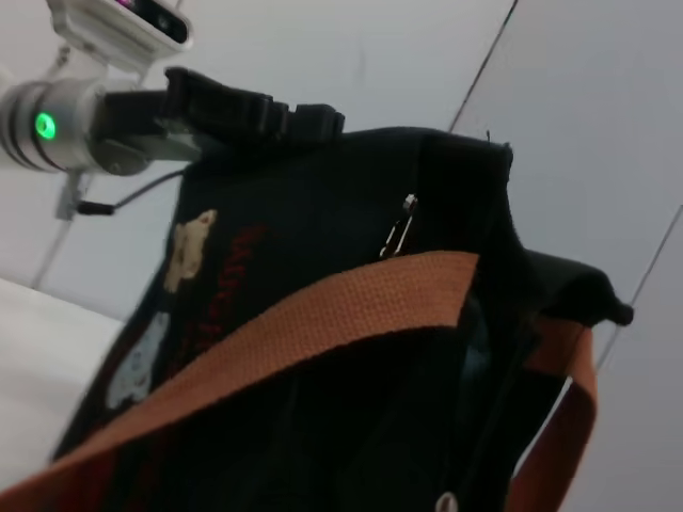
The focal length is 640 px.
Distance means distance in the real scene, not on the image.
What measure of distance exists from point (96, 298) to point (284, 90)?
352mm

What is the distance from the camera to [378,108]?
86.1 centimetres

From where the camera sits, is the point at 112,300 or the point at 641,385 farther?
the point at 112,300

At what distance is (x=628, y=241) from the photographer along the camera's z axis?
63.9 centimetres

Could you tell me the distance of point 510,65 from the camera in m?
0.85

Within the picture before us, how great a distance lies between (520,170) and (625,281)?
0.21 m

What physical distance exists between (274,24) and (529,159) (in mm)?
348

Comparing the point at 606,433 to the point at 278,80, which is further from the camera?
the point at 278,80

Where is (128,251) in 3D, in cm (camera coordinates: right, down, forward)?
(-27.4, -0.8, 80.8)

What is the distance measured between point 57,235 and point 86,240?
3.4cm

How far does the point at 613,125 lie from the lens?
69.8cm

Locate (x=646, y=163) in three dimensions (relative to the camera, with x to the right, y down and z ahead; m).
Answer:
(0.297, -0.094, 0.652)

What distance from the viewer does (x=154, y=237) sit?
81.2 cm

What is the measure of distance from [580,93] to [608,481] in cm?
42.5

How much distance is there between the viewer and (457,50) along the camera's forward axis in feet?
2.87

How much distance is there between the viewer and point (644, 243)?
2.052 ft

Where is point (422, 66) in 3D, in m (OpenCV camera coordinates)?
(0.098, -0.255, 0.866)

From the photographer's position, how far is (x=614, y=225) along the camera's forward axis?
657mm

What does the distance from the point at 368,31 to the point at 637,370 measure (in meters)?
0.52

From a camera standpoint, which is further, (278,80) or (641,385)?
(278,80)

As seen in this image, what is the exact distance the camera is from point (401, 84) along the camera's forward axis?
34.00 inches
